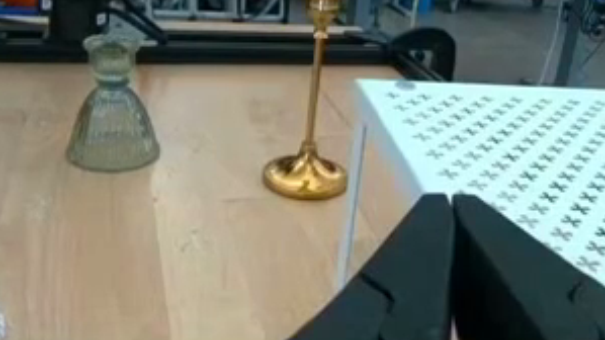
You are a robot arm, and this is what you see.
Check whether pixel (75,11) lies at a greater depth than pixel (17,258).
Yep
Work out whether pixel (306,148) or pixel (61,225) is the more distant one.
Pixel (306,148)
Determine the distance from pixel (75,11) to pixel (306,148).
Around 33.8 cm
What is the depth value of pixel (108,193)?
Around 48.2 cm
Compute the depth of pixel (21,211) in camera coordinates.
Around 45.3 cm
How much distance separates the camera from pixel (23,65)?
Around 70.4 cm
